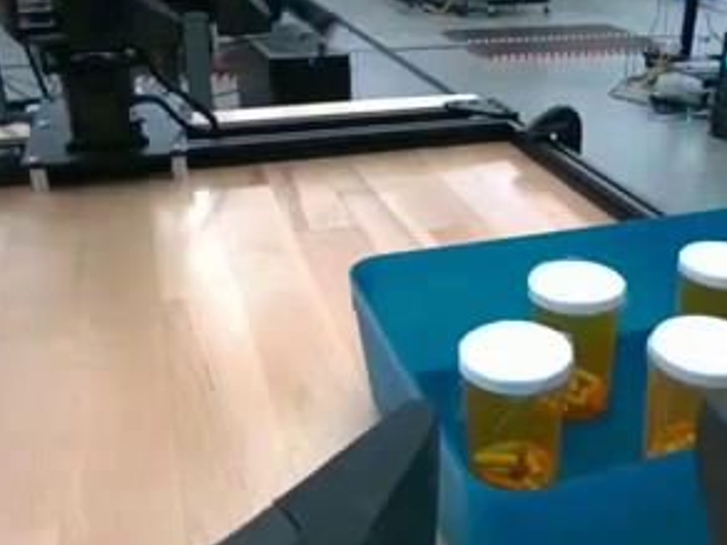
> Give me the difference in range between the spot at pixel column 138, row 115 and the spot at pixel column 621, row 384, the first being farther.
0.326 metres behind.
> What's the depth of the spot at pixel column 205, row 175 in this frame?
0.740 metres or so.
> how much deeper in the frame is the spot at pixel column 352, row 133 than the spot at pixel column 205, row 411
Roughly 0.367 metres farther from the camera.
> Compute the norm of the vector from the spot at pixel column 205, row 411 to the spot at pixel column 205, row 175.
Best guess: 0.363 metres.
